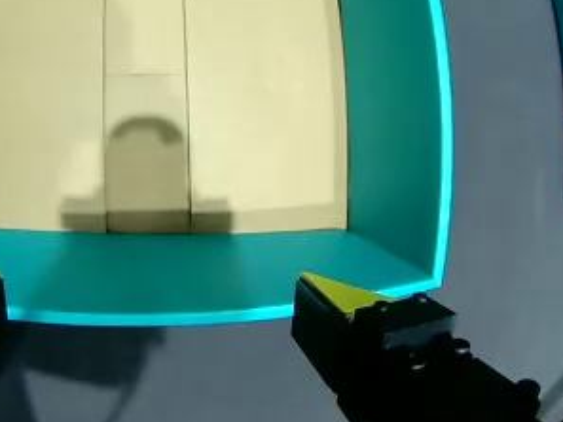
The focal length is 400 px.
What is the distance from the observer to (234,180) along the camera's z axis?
1.098 feet

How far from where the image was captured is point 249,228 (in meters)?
0.346

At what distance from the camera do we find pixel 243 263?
10.94 inches

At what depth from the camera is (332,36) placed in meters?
0.339

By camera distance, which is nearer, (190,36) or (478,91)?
(190,36)

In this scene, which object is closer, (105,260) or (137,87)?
(105,260)

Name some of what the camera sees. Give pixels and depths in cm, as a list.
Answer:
- cardboard floor [145, 6]: 28.2 cm

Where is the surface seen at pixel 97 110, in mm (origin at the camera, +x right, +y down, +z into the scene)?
(-145, -79, 288)

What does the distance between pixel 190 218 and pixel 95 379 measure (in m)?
0.189

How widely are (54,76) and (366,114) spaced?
261 mm

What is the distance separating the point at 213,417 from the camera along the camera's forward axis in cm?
38.5

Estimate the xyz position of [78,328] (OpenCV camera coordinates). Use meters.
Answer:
(-0.175, 0.115, 0.323)

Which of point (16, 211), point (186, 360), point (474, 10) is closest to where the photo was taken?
point (16, 211)

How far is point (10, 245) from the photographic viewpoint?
0.252 metres

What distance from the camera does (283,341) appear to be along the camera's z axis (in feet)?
1.267

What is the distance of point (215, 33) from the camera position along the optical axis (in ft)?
1.002

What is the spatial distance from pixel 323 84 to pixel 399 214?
135 mm

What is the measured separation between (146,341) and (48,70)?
0.257 metres
